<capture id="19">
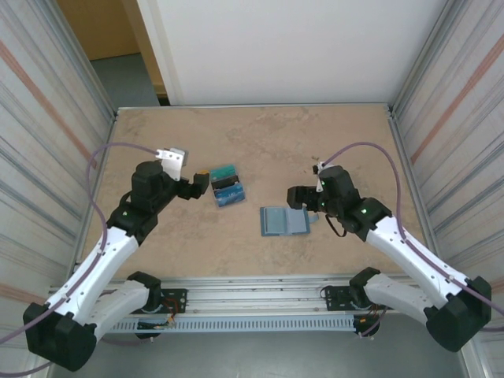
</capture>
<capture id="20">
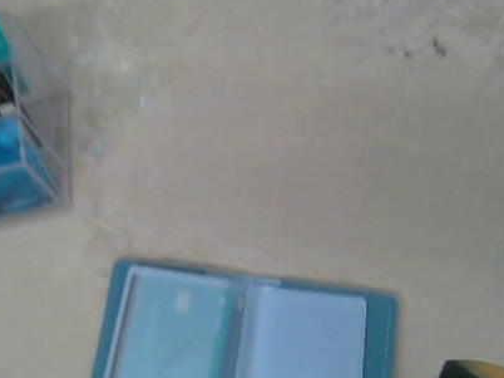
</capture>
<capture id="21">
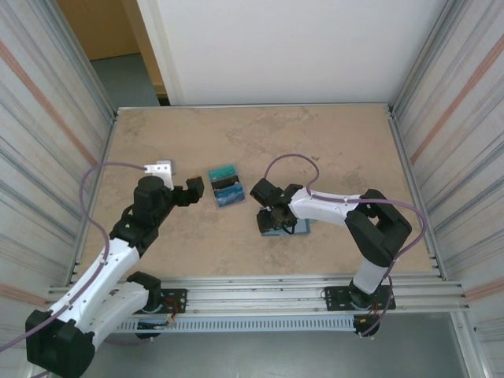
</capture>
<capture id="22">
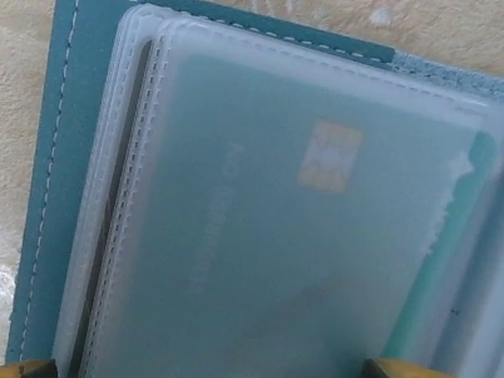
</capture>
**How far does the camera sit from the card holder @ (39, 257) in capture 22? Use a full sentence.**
From where the picture was taken, the card holder @ (39, 257) in capture 22 is about 9.2cm away.

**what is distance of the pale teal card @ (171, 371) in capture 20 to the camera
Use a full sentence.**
From where the picture was taken, the pale teal card @ (171, 371) in capture 20 is about 25.7cm away.

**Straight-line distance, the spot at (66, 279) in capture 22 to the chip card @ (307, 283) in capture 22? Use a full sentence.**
The vector from the spot at (66, 279) in capture 22 to the chip card @ (307, 283) in capture 22 has a length of 4.5cm.

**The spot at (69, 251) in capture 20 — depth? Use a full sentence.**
Along the camera's viewing axis, the spot at (69, 251) in capture 20 is 30.6cm out.

